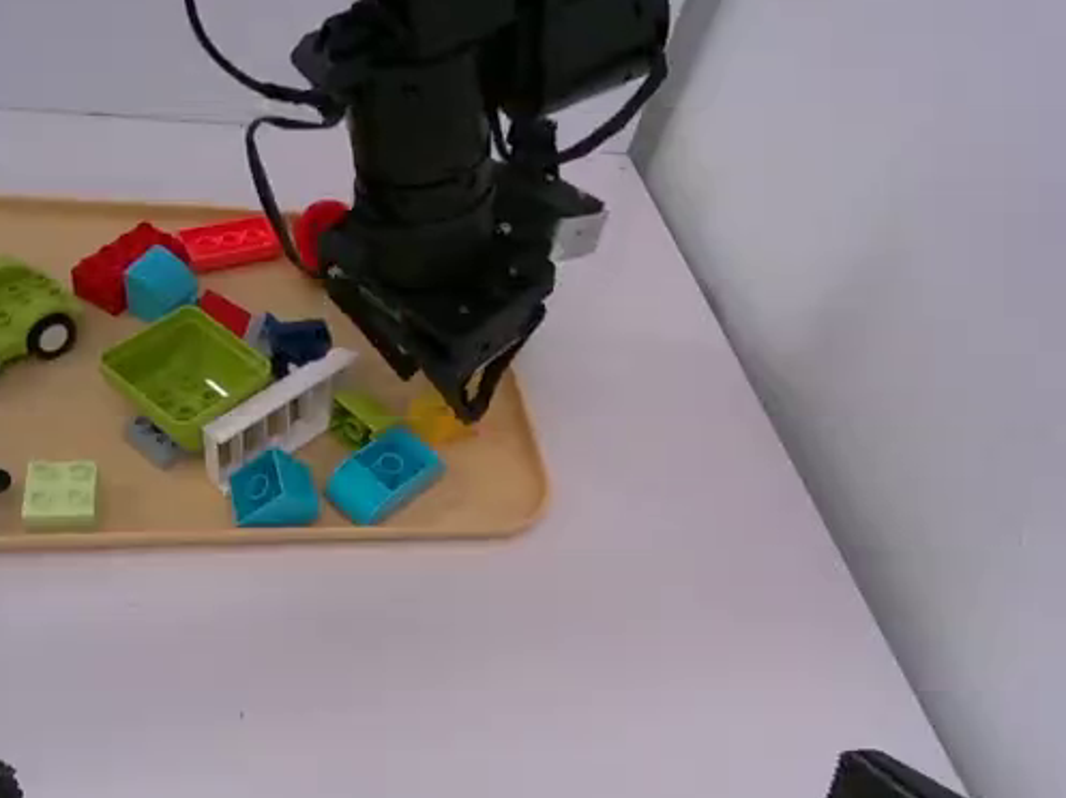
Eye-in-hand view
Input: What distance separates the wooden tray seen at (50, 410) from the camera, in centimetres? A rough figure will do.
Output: 45 centimetres
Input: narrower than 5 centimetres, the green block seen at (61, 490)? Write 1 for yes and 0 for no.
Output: 1
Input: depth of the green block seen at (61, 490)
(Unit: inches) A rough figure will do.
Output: 16 inches
